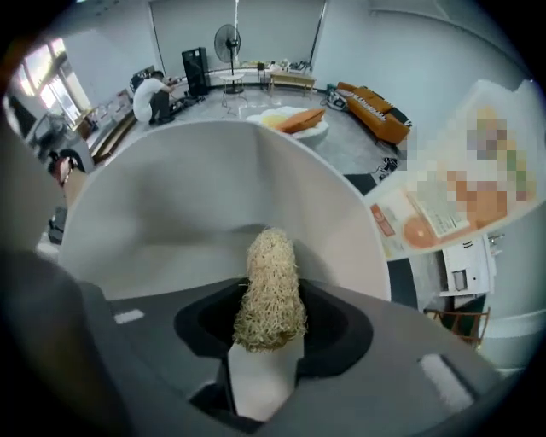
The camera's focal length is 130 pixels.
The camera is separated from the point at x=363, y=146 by 5.2 feet.
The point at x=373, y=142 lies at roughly 5.7 feet from the camera.
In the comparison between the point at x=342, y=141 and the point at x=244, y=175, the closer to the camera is the point at x=244, y=175.
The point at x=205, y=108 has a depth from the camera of 5.3 feet.
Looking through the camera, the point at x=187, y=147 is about 0.4 feet away.
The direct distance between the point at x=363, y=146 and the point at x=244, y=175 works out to 7.3 feet.
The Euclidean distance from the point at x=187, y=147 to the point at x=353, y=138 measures 7.5 feet.
